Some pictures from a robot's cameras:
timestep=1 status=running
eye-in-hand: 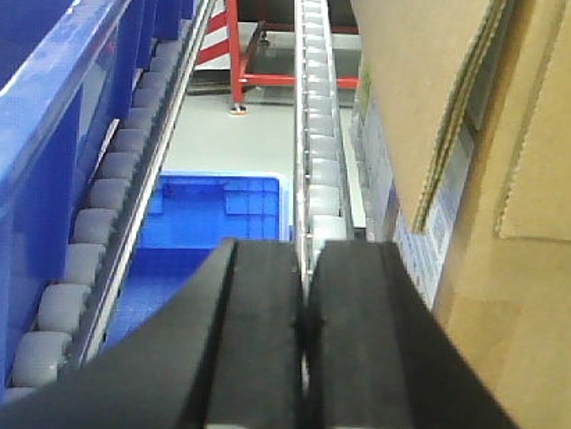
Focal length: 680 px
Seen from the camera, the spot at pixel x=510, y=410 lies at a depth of 11.5 in.
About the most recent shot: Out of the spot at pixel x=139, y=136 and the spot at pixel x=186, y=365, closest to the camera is the spot at pixel x=186, y=365.
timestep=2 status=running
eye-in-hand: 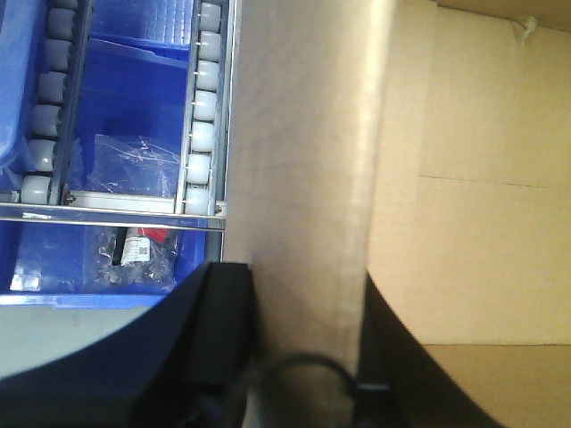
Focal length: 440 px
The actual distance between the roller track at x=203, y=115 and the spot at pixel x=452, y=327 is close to 12.0 in.
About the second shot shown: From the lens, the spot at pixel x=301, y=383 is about 3.1 in away.
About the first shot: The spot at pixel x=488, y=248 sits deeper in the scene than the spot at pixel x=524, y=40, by 1.7 in.
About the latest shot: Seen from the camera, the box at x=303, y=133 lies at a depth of 3.3 in.
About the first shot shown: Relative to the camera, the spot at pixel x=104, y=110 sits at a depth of 18.9 in.
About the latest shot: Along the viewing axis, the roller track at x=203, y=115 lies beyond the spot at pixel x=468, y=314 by 4.5 in.
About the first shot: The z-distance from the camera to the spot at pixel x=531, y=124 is 8.2 in.
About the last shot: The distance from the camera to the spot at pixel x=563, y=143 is 14.5 in.
